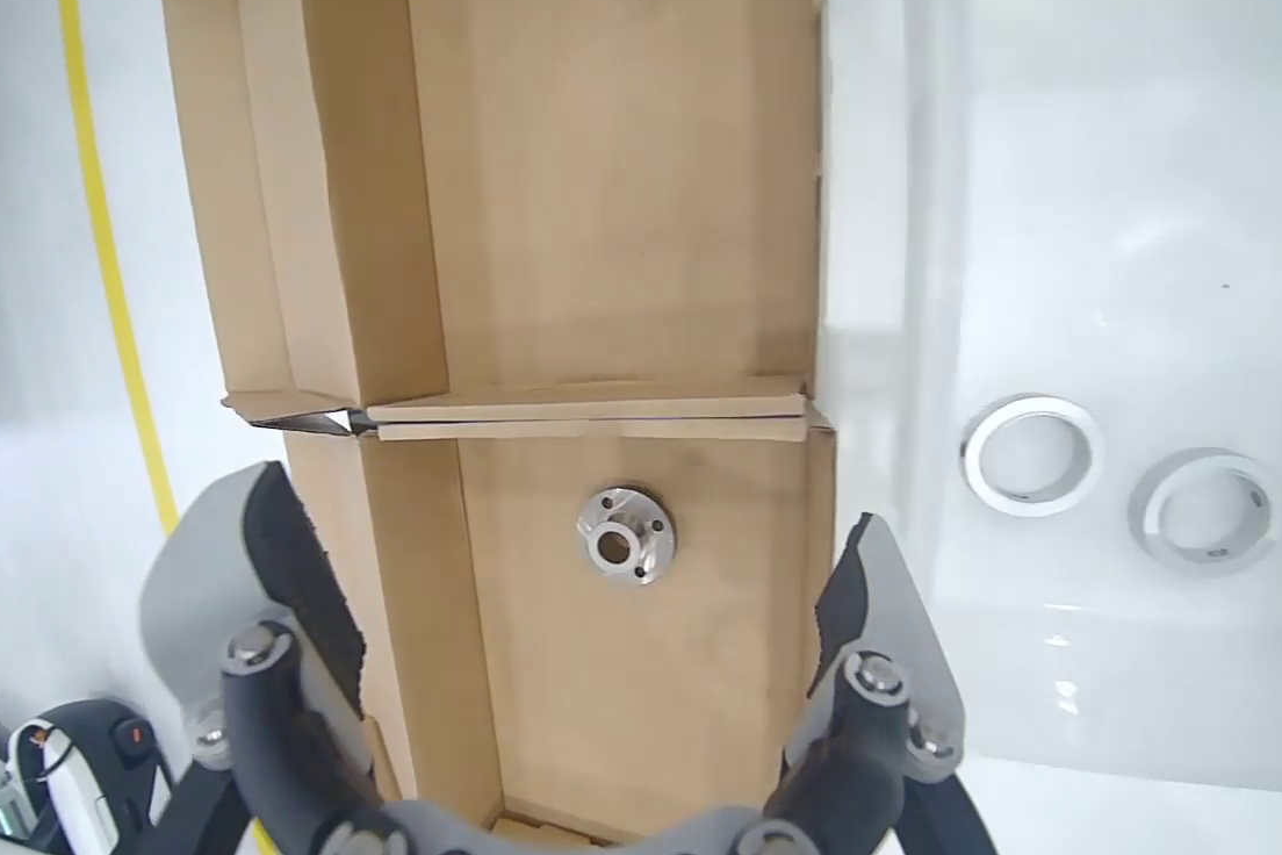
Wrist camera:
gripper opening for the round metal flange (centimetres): 4.9
